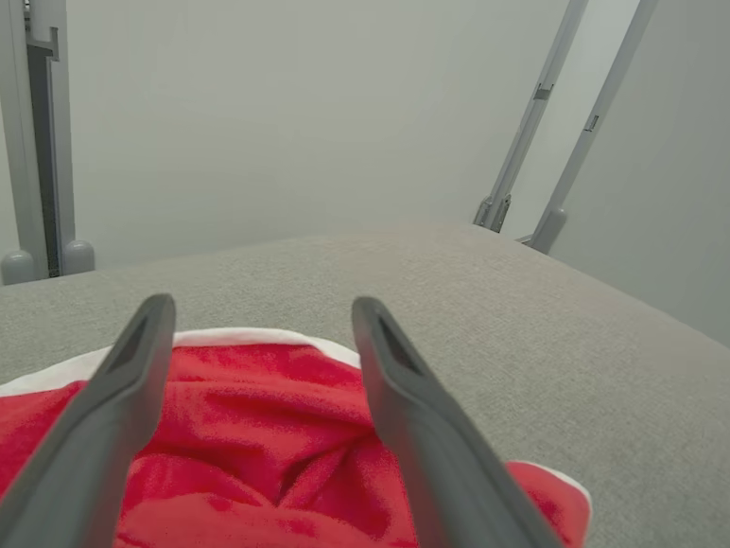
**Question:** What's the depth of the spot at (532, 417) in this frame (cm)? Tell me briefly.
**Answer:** Approximately 29.2cm.

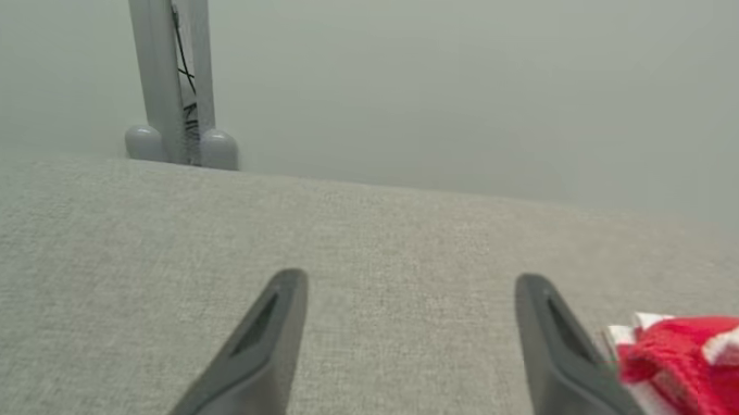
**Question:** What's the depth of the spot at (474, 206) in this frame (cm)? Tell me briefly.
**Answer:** Approximately 32.6cm.

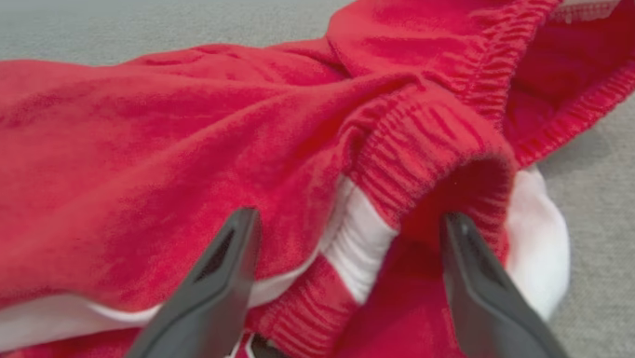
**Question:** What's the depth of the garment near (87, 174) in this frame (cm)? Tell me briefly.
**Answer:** Approximately 13.7cm.

